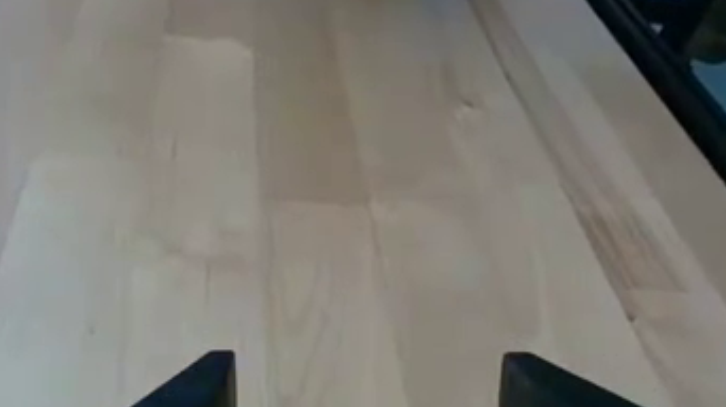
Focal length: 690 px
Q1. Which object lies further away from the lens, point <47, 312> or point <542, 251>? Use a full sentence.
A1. Measured from the camera, the farther of point <47, 312> and point <542, 251> is point <542, 251>.

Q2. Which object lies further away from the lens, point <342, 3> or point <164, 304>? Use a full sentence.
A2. Measured from the camera, the farther of point <342, 3> and point <164, 304> is point <342, 3>.

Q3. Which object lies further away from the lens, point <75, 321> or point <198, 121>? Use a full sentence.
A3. Measured from the camera, the farther of point <75, 321> and point <198, 121> is point <198, 121>.

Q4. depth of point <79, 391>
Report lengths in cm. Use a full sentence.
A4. In this image, the depth of point <79, 391> is roughly 19.6cm.

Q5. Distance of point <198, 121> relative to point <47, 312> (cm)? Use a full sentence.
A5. distance from point <47, 312> to point <198, 121> is roughly 12.2cm

